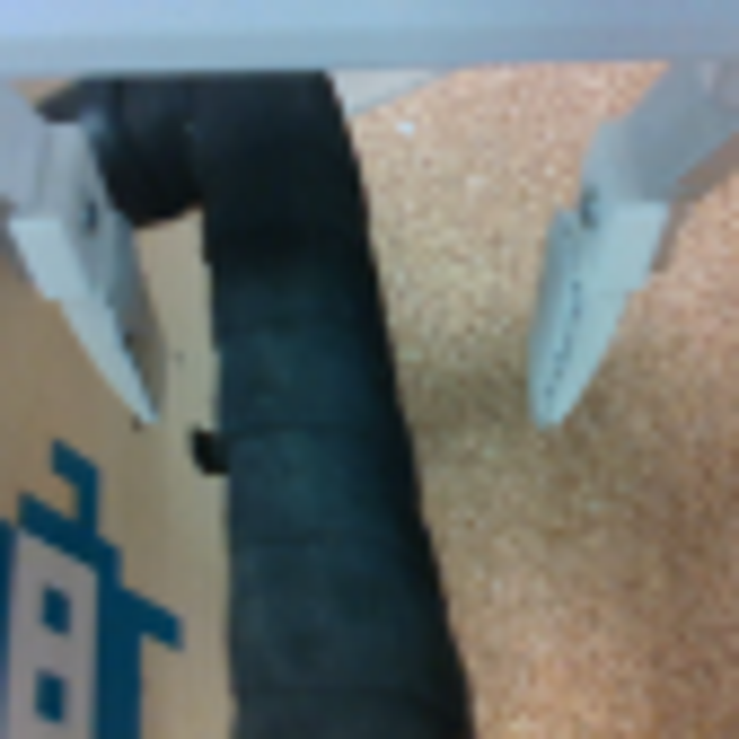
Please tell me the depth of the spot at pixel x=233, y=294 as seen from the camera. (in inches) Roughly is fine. 6 in.
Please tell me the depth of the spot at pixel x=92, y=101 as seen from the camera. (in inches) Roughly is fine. 7 in.
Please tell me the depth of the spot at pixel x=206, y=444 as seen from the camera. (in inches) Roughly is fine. 6 in.
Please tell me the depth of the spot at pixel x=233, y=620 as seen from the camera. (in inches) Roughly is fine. 5 in.
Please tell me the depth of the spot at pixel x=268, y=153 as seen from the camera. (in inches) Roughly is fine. 7 in.
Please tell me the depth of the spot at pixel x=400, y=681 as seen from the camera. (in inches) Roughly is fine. 5 in.
